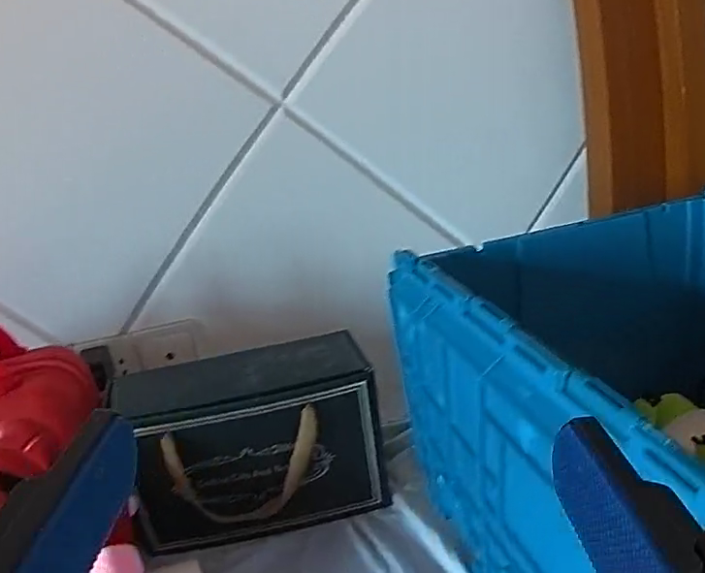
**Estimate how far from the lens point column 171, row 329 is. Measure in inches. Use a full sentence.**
Point column 171, row 329 sits 30.0 in from the camera.

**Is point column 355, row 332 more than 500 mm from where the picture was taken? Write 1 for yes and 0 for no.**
1

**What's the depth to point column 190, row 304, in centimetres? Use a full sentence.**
Point column 190, row 304 is at a depth of 76.8 cm.

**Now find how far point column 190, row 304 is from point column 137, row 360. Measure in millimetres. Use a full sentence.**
The segment joining point column 137, row 360 and point column 190, row 304 has a length of 105 mm.

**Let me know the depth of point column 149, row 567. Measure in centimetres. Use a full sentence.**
The estimated depth of point column 149, row 567 from the camera is 56.5 cm.

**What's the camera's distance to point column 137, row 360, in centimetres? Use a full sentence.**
Point column 137, row 360 has a depth from the camera of 75.8 cm.

